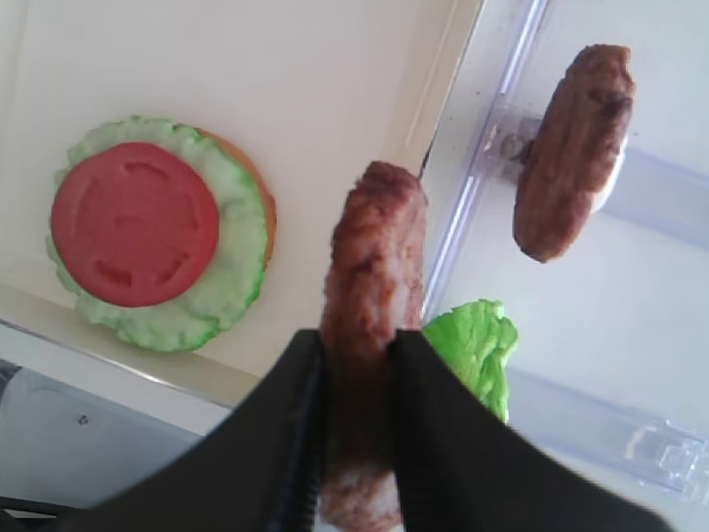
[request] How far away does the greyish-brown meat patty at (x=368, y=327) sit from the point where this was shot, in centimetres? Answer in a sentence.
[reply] Relative to the camera, the greyish-brown meat patty at (x=368, y=327) sits at a depth of 10.7 cm.
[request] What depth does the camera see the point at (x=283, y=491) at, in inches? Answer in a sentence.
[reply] In this image, the depth of the point at (x=283, y=491) is roughly 2.5 in.
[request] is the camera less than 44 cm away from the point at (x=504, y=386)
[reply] Yes
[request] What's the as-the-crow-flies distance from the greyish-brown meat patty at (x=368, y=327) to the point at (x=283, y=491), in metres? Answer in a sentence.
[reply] The greyish-brown meat patty at (x=368, y=327) and the point at (x=283, y=491) are 0.046 m apart.
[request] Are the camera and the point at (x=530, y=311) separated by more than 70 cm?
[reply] No
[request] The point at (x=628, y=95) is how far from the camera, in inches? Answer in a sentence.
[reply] The distance between the lens and the point at (x=628, y=95) is 7.5 in.
